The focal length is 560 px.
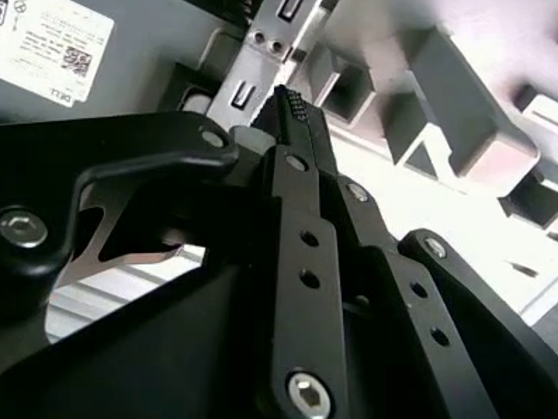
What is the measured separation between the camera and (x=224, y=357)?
76 millimetres

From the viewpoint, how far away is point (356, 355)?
89 mm

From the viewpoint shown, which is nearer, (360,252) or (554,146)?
(360,252)

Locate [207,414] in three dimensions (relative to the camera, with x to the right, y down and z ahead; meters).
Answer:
(-0.009, 0.024, 0.068)

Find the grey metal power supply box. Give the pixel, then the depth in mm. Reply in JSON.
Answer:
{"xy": [11, 9], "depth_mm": 193}

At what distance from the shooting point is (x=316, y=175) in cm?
12.4

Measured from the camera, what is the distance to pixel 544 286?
0.498 metres

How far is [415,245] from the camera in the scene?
12.1 cm

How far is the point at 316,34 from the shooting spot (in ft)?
1.174

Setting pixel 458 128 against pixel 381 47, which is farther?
pixel 381 47

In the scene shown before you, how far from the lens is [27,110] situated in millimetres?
218

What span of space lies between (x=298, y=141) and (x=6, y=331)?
0.081 metres

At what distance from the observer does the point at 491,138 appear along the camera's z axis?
0.242m

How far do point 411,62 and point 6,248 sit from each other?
33.5cm

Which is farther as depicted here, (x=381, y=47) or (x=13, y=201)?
(x=381, y=47)

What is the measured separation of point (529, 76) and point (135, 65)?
277 millimetres

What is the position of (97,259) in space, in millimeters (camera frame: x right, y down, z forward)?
(-34, 9, 103)
